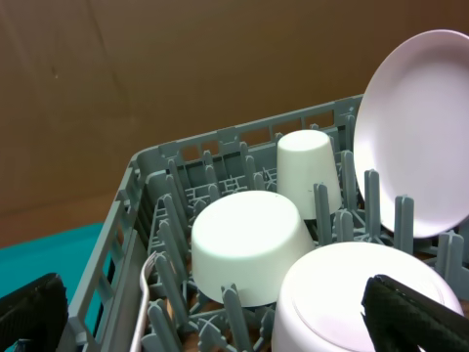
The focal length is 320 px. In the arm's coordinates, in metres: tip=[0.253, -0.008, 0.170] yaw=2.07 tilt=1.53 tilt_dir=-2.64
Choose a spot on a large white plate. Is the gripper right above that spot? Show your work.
Large white plate: pixel (436, 128)
Spot straight below the gripper: below the image
Offset right in the image ~ 0.191 m
Offset up in the image ~ 0.204 m
Image right, in the arm's axes = (cos(yaw), sin(yaw)) = (cos(2.07), sin(2.07)) = (-0.479, 0.878)
Image up, in the arm's axes = (-sin(yaw), cos(yaw)) = (-0.878, -0.479)
Move = offset right * image right + offset up * image up = 0.191 * (-0.479, 0.878) + 0.204 * (-0.878, -0.479) = (-0.271, 0.070) m
New position = tip + move = (0.253, -0.008) + (-0.271, 0.070) = (-0.018, 0.062) m
Length of the move = sqrt((-0.271)**2 + 0.070**2) = 0.280 m
Lined up (within 0.02 m)? 0.280 >= 0.02, so no
